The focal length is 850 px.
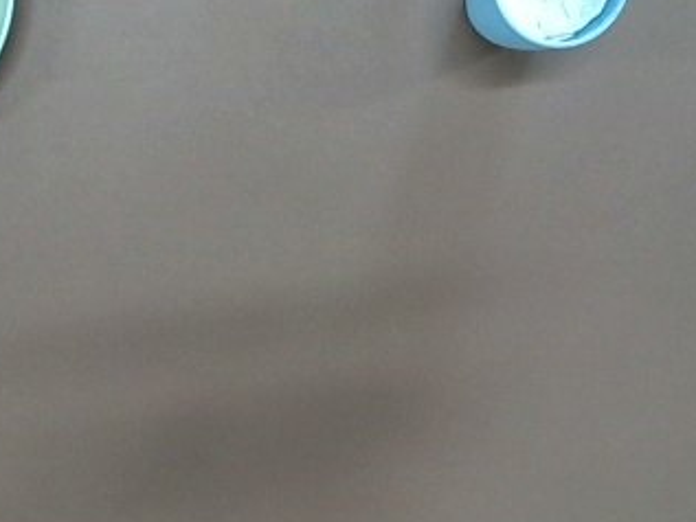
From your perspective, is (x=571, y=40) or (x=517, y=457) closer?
(x=571, y=40)

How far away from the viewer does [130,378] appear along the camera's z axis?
22.86 inches

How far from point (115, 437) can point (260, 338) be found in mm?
124

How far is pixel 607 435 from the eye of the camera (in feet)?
2.066

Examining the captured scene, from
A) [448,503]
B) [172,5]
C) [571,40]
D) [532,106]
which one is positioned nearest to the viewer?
[571,40]

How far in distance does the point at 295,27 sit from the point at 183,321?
8.30 inches

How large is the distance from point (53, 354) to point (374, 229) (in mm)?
236

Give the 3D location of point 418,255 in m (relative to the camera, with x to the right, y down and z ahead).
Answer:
(0.048, -0.004, 0.592)

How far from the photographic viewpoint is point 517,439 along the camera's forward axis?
622mm

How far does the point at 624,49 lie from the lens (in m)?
0.587

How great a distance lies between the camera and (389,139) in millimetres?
577

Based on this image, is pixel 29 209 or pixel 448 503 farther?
pixel 448 503

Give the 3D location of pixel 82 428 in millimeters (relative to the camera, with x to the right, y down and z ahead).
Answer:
(-186, 118, 582)

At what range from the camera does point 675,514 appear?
2.121 ft

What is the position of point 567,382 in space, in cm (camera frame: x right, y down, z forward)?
(15.6, 8.7, 62.0)

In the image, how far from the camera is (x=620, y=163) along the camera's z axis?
1.965 ft

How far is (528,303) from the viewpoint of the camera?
60.7cm

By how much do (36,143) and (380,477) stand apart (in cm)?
33.3

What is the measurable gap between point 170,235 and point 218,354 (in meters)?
0.089

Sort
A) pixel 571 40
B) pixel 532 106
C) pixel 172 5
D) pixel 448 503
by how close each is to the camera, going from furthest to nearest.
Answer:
pixel 448 503
pixel 532 106
pixel 172 5
pixel 571 40

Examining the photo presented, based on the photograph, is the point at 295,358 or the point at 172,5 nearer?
the point at 172,5

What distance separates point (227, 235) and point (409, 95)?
15.4cm

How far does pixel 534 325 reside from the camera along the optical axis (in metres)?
0.610
